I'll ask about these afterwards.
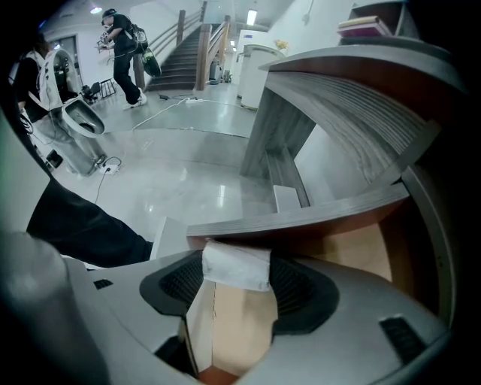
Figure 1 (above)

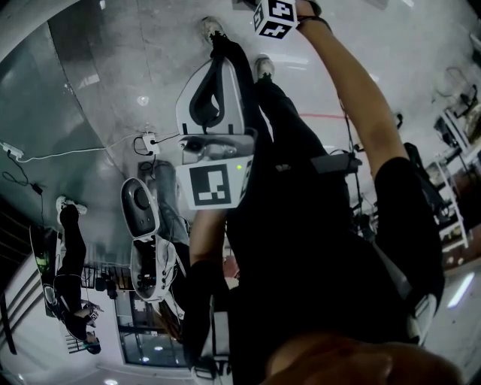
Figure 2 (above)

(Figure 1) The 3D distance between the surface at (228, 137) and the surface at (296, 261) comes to 76.9 centimeters.
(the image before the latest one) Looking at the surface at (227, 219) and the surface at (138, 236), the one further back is the surface at (227, 219).
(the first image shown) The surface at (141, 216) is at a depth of 55.5 centimeters.
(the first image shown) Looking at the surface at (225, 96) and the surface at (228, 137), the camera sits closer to the surface at (228, 137).
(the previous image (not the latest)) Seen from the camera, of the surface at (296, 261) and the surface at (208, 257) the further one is the surface at (208, 257).
